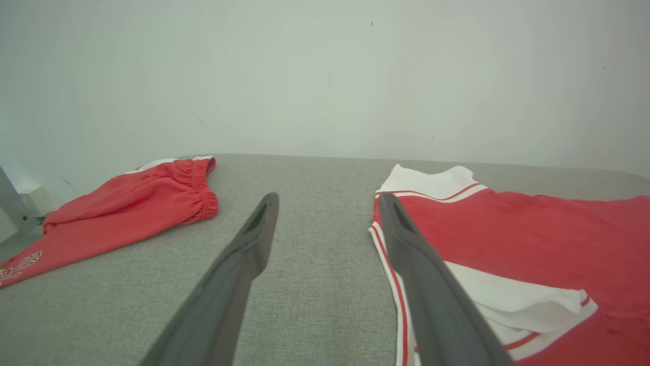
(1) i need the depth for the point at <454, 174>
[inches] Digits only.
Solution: 14.7
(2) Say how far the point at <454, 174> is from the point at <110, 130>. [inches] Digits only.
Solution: 31.8
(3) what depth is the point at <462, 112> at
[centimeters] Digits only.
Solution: 59.1
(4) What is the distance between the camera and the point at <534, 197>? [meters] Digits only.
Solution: 0.327
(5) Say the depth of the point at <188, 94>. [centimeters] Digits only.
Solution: 58.1
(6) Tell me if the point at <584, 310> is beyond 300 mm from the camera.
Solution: No.
